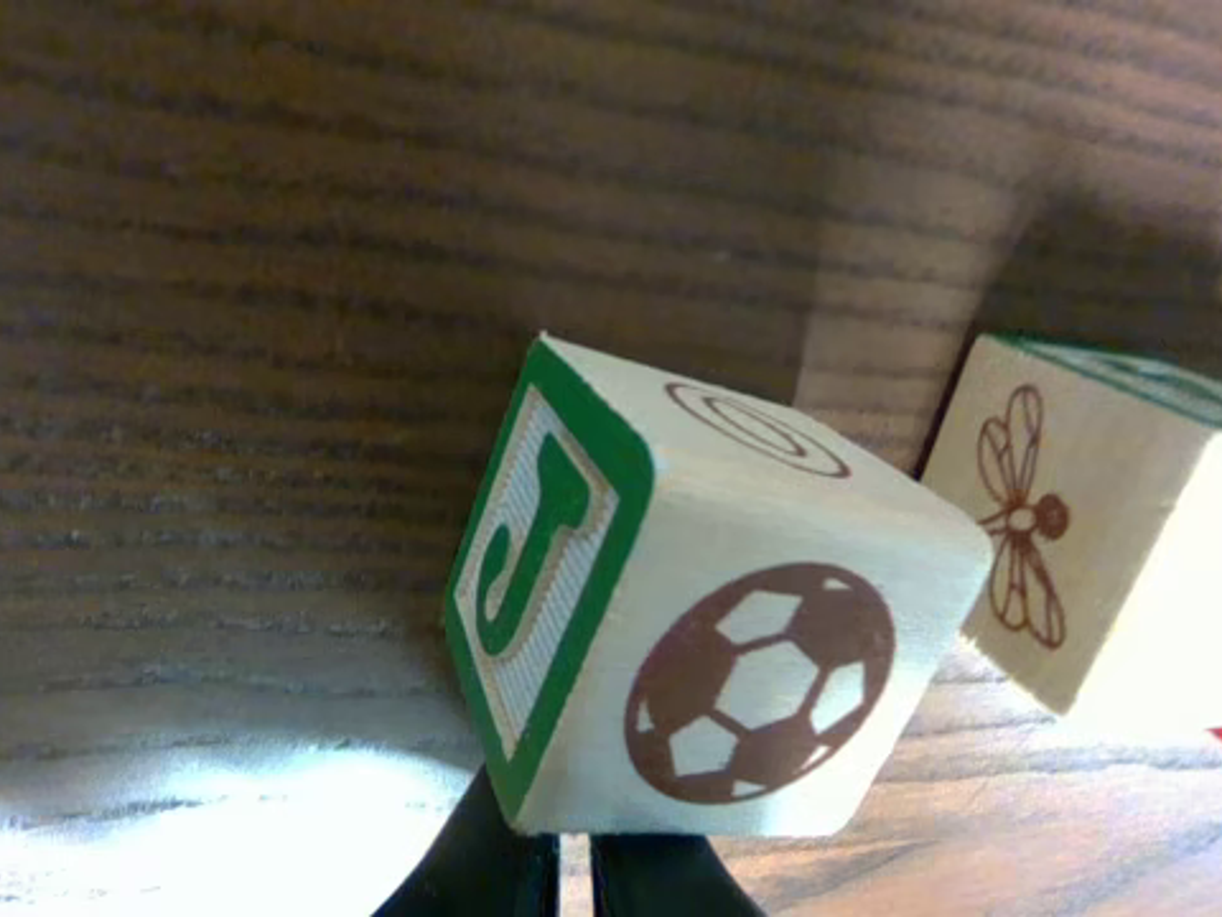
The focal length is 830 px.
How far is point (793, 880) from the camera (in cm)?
12.3
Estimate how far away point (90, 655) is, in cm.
7.4
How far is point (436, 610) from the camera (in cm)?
8.3
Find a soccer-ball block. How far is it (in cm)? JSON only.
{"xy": [716, 576], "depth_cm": 5.5}
